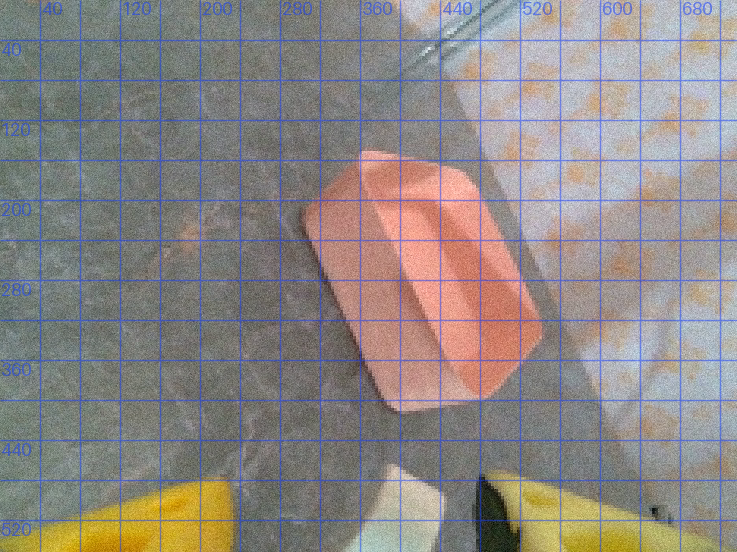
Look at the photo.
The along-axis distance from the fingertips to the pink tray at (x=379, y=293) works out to 15 centimetres.
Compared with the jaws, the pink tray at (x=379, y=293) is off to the right.
